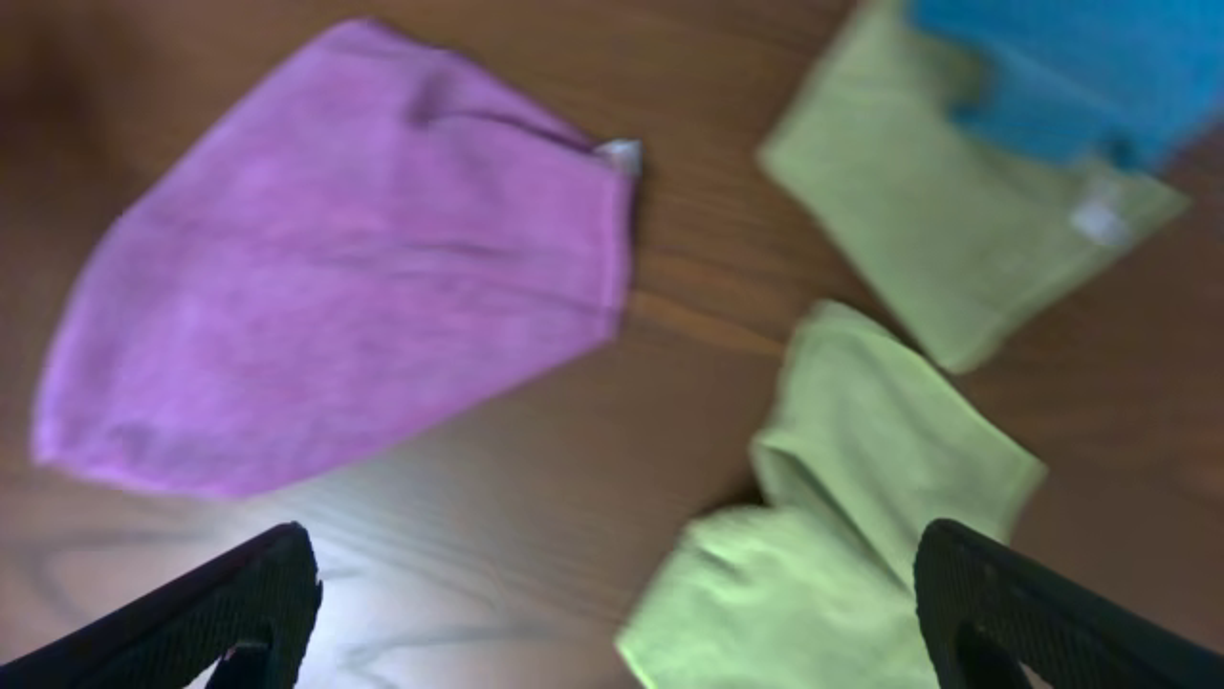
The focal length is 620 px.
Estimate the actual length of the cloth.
33.5 centimetres.
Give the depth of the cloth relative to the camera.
35.3 centimetres.
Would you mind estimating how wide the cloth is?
21.2 centimetres.
